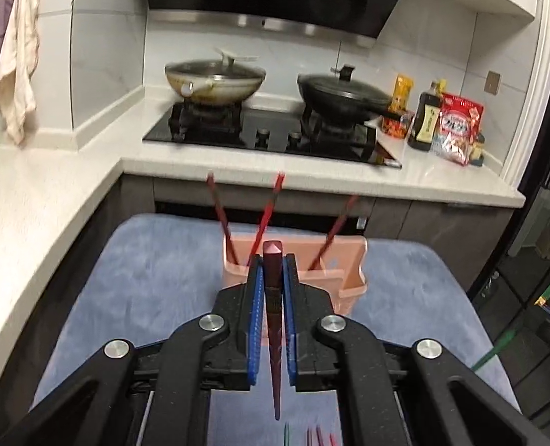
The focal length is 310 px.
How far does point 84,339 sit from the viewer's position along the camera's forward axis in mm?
351

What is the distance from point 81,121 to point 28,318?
54.7 centimetres

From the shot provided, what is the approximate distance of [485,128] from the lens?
1060mm

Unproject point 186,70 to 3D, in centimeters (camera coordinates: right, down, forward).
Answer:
(-25.9, -43.4, 79.1)

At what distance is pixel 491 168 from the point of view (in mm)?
1044

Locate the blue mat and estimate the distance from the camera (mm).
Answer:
(151, 283), 464 mm

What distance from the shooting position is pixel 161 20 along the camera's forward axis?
36.79 inches

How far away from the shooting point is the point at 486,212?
89.6 cm

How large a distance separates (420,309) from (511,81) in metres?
1.04

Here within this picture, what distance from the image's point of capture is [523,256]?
1.90 meters

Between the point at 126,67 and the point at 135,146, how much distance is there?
40.5 centimetres

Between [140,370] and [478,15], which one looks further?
[478,15]

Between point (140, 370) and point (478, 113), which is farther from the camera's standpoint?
point (478, 113)

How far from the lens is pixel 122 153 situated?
687 millimetres

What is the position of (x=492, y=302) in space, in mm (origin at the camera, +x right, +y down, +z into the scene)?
(1141, 463, 1316)

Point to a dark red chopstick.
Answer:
[272, 338]

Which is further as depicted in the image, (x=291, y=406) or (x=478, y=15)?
(x=478, y=15)

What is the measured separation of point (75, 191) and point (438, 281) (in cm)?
75.9

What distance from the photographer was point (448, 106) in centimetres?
98.1
